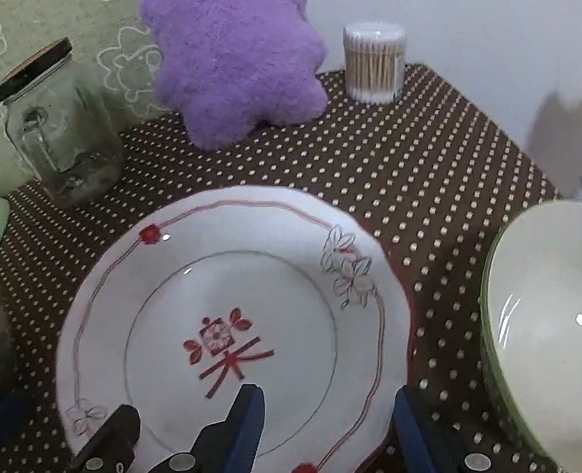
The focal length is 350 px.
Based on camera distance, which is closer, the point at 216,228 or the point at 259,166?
the point at 216,228

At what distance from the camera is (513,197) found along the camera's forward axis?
0.21m

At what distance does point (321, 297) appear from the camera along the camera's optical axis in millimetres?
173

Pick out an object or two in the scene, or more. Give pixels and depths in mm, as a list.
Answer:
- dotted tablecloth (433, 187): 227 mm
- white plate (239, 337): 169 mm

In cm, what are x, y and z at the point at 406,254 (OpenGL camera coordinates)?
(6.5, -0.9, -19.3)

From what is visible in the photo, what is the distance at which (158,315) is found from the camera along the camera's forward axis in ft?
0.60

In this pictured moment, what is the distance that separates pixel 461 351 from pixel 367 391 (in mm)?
63

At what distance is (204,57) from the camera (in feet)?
0.77

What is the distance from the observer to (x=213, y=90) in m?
0.25

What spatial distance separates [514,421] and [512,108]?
54.9 cm

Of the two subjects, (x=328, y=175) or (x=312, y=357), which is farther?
(x=328, y=175)

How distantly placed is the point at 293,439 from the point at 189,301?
9.4 centimetres

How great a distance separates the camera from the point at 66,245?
25.0cm

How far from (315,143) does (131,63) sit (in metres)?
0.22

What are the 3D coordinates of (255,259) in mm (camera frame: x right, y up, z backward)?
(-20, -12, -194)

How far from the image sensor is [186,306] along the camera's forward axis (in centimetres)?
18.4

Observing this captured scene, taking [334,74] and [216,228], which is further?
[334,74]

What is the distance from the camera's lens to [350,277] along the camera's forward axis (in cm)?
16.2
